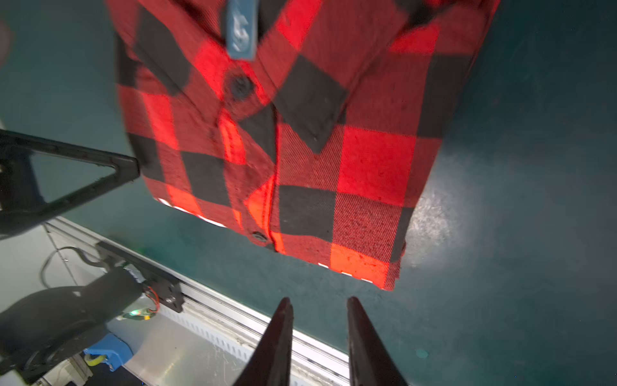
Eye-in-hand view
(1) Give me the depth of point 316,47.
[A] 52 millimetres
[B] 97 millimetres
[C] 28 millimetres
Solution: [B] 97 millimetres
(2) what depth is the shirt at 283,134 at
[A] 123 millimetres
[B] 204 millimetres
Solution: [A] 123 millimetres
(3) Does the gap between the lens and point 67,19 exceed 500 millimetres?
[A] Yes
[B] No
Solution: [B] No
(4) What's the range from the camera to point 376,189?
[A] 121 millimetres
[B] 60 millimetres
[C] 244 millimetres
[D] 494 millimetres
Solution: [A] 121 millimetres
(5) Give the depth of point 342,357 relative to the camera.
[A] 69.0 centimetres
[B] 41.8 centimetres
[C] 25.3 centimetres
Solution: [C] 25.3 centimetres
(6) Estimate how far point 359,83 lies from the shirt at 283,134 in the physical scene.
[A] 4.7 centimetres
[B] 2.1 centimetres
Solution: [A] 4.7 centimetres
